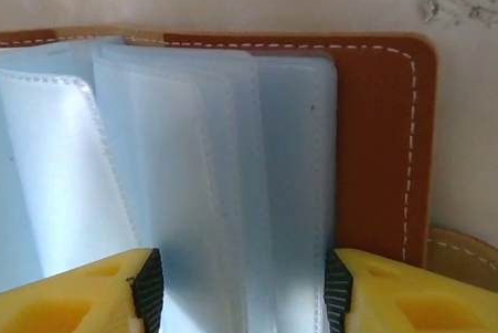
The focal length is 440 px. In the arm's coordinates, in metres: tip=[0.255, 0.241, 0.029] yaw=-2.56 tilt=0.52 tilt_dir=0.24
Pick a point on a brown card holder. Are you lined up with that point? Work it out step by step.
Brown card holder: pixel (385, 70)
Where the gripper would land: (244, 269)
Offset right in the picture ≈ 0.024 m
Offset up in the picture ≈ 0.043 m
Picture right, in the arm's axes = (cos(yaw), sin(yaw)) = (cos(-2.56), sin(-2.56)) = (-0.836, -0.549)
Picture up, in the arm's axes = (-sin(yaw), cos(yaw)) = (0.549, -0.836)
Move = offset right × picture right + offset up × picture up = 0.024 × (-0.836, -0.549) + 0.043 × (0.549, -0.836) = (0.004, -0.049) m
Goal = tip + move = (0.255, 0.241) + (0.004, -0.049) = (0.259, 0.192) m
Length of the move = √(0.004² + (-0.049)²) = 0.049 m
Lined up (within 0.02 m)? 0.049 ≥ 0.02, so no
